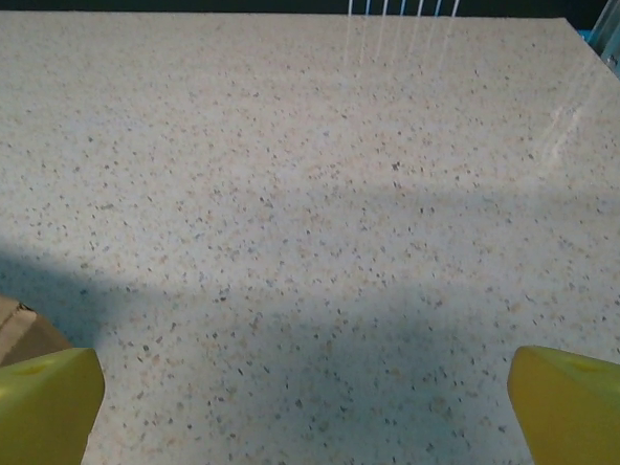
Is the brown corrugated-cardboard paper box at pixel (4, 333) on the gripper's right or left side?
left
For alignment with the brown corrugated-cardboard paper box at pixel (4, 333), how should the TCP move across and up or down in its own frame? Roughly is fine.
left 11 cm, then down 3 cm
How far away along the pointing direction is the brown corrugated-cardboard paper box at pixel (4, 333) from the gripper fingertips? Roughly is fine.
approx. 4 cm
